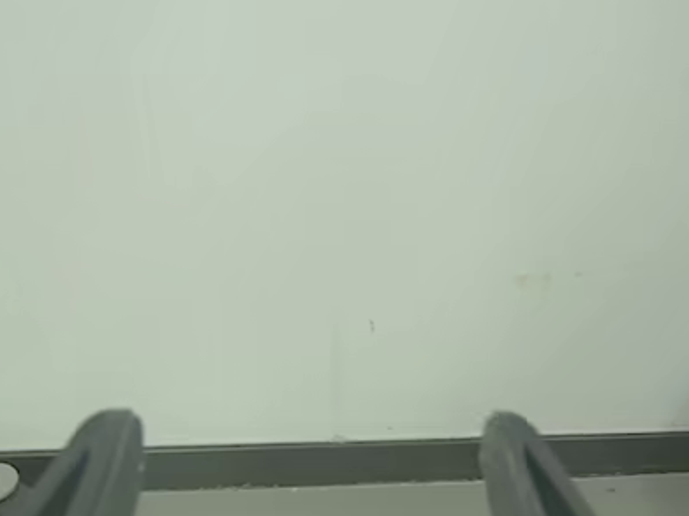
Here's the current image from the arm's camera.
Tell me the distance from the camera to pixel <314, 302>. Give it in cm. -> 67.7
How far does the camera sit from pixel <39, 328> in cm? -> 66.2
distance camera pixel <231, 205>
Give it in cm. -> 63.3
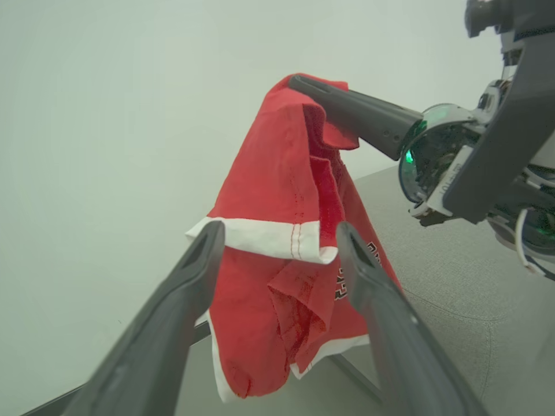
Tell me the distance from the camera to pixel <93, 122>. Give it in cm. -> 48.6
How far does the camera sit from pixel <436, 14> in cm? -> 94.4
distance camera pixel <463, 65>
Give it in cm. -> 113.4
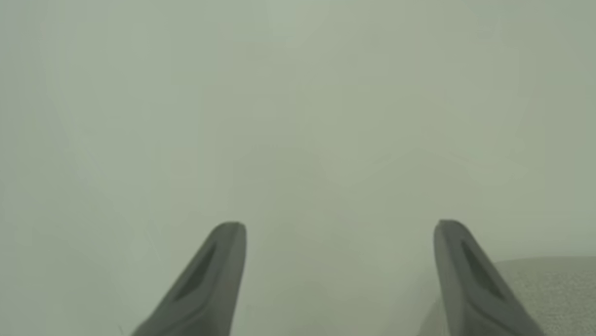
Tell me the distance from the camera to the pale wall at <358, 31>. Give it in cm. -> 42.9
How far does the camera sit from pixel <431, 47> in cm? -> 41.9
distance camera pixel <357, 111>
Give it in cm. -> 45.1
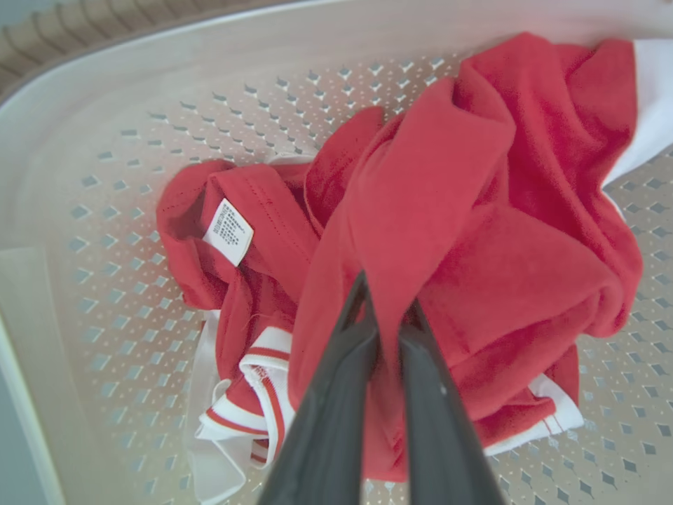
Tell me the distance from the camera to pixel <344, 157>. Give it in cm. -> 18.2
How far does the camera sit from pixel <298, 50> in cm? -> 11.7
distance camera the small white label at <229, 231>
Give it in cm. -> 19.9
